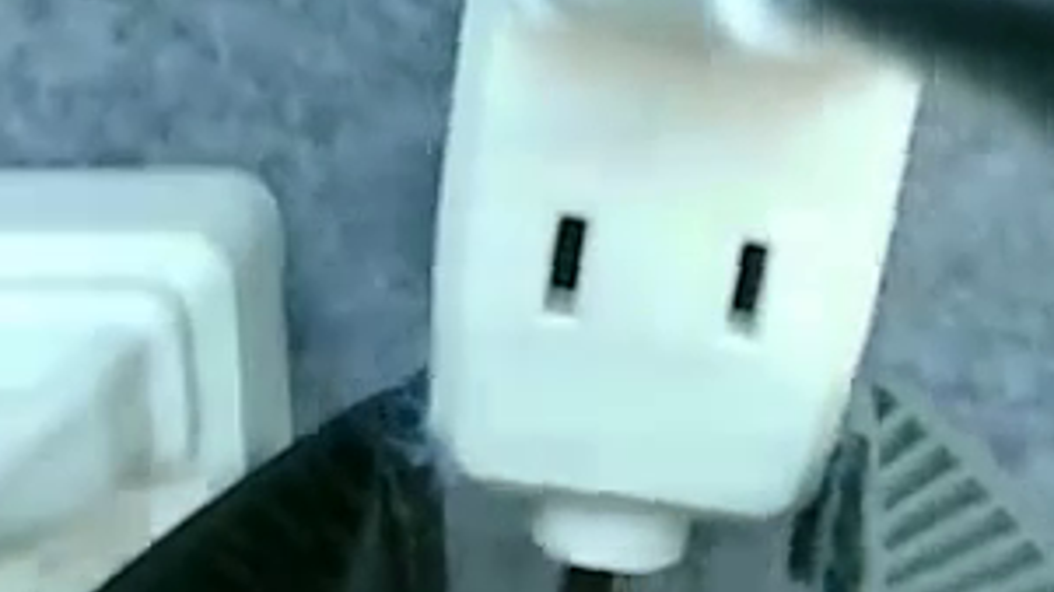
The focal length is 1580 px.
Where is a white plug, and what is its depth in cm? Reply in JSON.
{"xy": [670, 176], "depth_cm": 9.8}
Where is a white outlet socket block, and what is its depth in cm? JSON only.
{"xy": [173, 253], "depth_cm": 10.9}
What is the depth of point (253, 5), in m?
0.120
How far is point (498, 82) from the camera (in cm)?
9.7
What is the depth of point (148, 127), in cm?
12.4
